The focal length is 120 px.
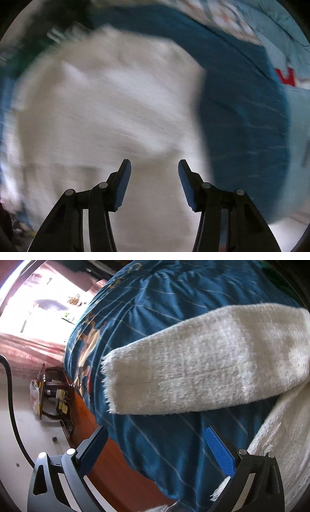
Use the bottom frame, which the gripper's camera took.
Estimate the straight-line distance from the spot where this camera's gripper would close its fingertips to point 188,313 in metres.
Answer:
0.20

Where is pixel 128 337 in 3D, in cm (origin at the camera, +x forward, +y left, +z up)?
(23.0, 5.6, 11.4)

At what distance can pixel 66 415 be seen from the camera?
1238 millimetres

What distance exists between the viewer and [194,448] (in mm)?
158

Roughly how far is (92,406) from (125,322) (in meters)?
0.21

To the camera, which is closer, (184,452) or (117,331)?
(184,452)

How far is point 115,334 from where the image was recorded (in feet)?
0.78

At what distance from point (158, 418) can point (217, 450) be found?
11.3 cm

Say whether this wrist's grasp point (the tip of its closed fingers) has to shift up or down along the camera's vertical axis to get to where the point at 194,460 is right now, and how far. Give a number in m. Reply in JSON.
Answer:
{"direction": "down", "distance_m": 0.070}

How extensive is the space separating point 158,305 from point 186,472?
1.074 ft

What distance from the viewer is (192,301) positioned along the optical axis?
0.19 metres

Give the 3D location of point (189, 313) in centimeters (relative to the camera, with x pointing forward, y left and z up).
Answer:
(18.6, -6.5, 15.1)

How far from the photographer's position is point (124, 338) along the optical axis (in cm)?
23.3

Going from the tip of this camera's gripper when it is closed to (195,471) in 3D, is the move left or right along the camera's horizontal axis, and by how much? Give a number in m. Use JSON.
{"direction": "right", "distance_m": 0.063}

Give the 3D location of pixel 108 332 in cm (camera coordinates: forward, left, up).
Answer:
(24.6, 11.2, 14.1)

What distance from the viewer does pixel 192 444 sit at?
159 mm

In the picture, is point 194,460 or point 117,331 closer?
point 194,460

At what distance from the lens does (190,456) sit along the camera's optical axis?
0.514ft

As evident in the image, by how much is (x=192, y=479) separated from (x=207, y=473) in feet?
0.10

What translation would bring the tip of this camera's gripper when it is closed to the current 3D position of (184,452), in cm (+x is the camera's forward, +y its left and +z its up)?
(3.1, -4.4, -5.8)

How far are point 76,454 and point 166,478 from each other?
163mm

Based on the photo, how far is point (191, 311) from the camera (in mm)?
185

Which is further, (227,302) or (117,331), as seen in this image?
(117,331)

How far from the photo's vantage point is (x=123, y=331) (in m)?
0.23
